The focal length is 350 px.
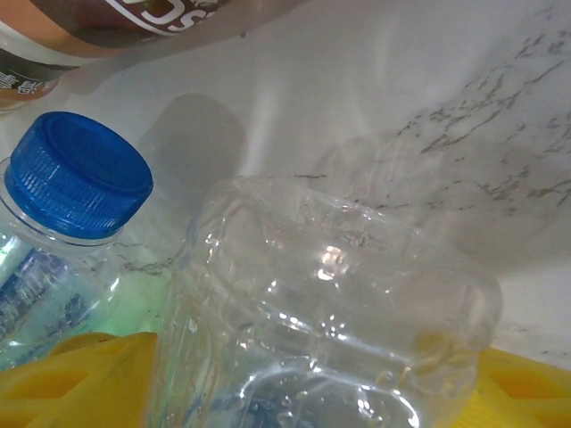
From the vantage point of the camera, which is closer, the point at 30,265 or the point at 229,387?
the point at 229,387

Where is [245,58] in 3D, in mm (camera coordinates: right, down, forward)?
(-12, -48, 107)

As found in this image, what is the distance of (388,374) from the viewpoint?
0.094 meters

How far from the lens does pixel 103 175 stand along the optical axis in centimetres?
8.9

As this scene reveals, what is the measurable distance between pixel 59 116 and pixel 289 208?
0.215 feet

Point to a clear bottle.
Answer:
(330, 303)

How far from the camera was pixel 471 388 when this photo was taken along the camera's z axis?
0.219 feet

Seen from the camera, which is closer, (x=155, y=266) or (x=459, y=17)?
(x=459, y=17)

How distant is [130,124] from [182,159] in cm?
2.4

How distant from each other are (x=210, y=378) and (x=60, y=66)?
0.100 m

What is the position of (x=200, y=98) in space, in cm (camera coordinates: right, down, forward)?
(-2.7, -3.8, 11.3)

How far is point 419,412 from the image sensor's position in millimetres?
89

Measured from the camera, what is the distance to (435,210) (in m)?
0.096

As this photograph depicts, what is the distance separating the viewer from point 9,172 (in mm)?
85

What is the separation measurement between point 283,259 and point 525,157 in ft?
0.229

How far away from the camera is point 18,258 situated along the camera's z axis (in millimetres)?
140

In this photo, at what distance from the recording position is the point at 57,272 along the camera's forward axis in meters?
0.139
